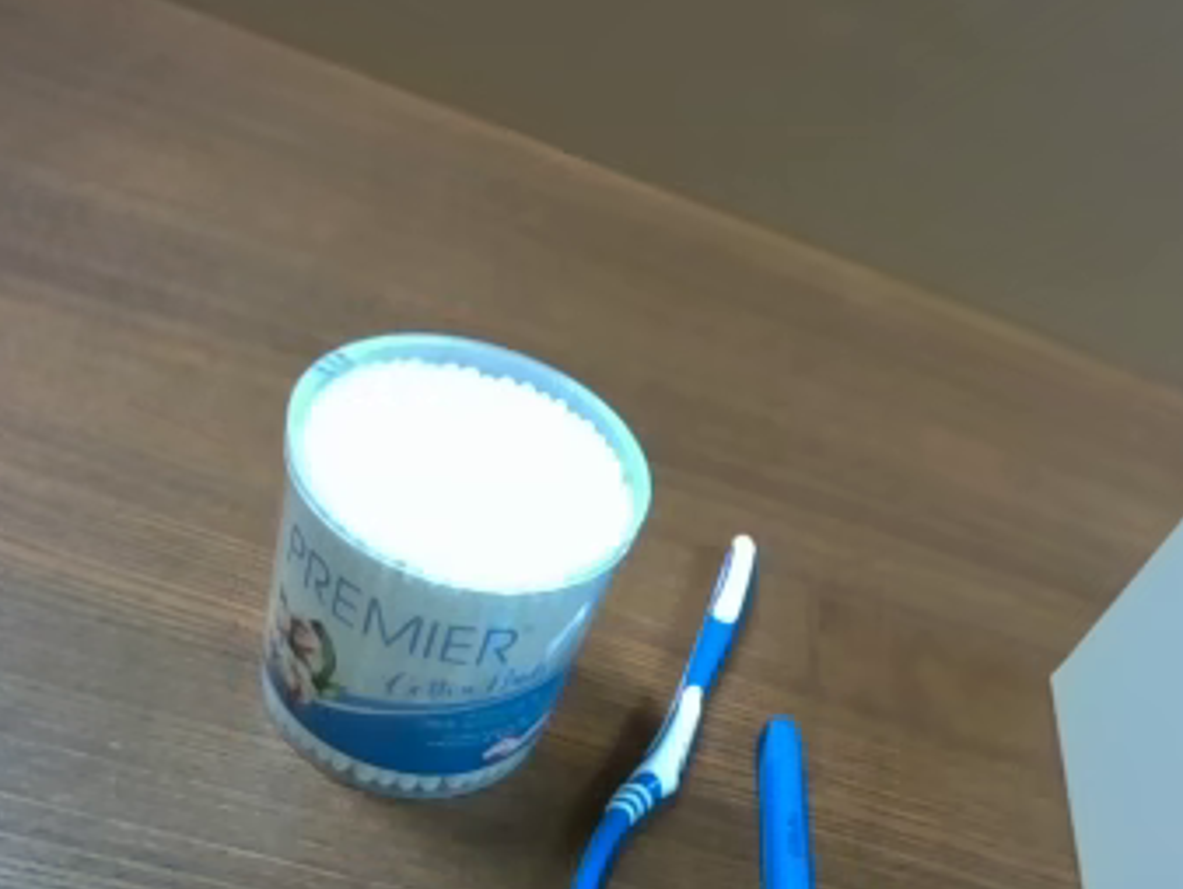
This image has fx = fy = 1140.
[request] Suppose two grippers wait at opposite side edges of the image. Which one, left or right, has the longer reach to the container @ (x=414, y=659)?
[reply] right
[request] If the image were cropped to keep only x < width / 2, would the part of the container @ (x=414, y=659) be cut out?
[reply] no
